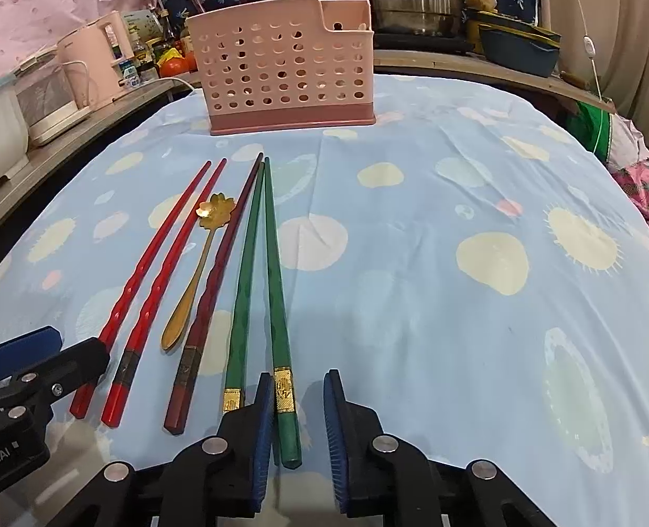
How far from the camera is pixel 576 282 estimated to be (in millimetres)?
148

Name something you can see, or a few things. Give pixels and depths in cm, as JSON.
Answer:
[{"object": "dark red chopstick", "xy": [215, 276], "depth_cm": 16.8}, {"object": "pink perforated basket", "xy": [289, 77], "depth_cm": 29.0}, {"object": "gold flower spoon", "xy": [215, 211], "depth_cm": 20.6}]

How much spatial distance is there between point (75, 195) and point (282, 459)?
0.37 m

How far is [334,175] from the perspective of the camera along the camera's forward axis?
23.8 centimetres

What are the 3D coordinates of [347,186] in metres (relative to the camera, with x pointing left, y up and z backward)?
(-0.016, 0.055, -0.225)

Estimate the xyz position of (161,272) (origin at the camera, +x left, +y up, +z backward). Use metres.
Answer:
(0.096, -0.003, -0.174)

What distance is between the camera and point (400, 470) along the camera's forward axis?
0.06 metres

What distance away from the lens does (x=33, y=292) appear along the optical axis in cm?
17.9

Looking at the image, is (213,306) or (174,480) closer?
(174,480)

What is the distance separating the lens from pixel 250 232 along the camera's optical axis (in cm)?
19.4

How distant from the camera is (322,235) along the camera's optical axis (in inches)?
7.39

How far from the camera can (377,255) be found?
17.2 centimetres

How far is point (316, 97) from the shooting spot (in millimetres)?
305

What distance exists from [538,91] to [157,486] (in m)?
0.92

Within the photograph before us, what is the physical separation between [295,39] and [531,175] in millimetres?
246

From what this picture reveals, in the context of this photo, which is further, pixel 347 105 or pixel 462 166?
pixel 347 105

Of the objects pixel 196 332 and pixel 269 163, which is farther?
pixel 269 163

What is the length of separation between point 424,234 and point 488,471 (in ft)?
0.46
